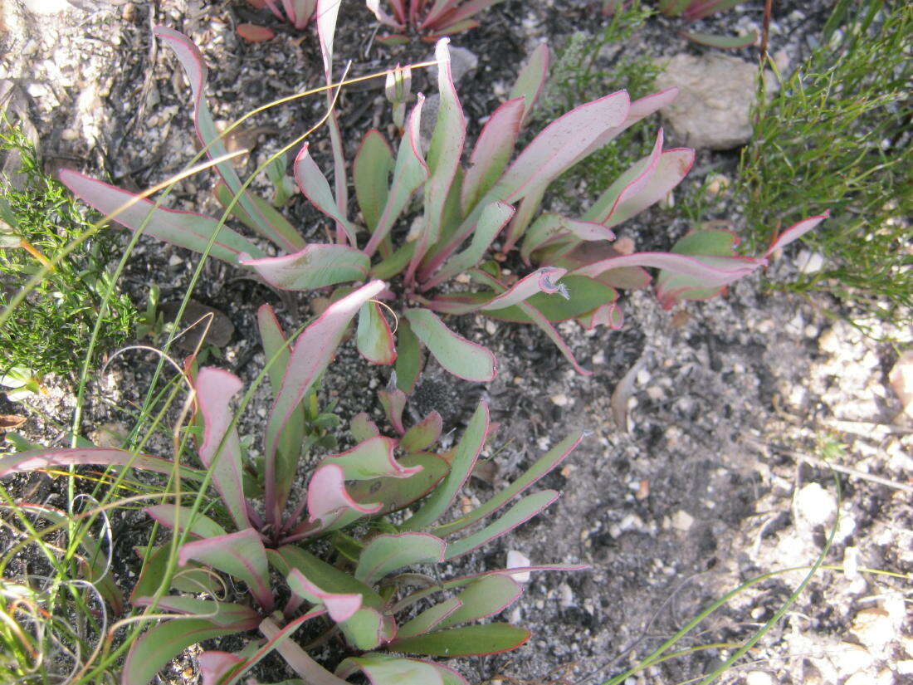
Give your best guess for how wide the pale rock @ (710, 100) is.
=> Around 5 cm, I'd say.
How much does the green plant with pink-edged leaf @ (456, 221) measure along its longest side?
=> About 31 cm, I think.
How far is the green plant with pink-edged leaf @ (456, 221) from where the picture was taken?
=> The camera is 41 cm from the green plant with pink-edged leaf @ (456, 221).
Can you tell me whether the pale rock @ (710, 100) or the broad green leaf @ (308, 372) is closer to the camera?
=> The broad green leaf, I think.
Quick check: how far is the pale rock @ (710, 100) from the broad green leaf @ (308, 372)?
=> Just about 25 cm.
